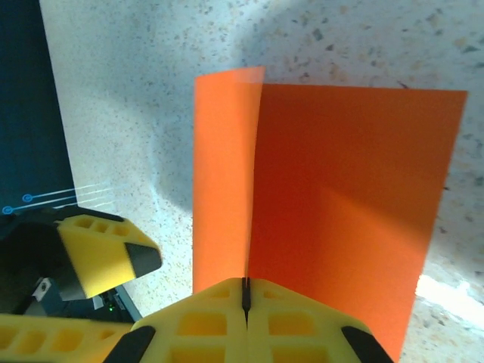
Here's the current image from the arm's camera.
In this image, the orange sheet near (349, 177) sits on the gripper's right.
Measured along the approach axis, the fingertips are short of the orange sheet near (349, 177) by 0.031 meters.
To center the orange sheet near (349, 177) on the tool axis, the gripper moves 0.037 meters to the right and 0.026 meters up.
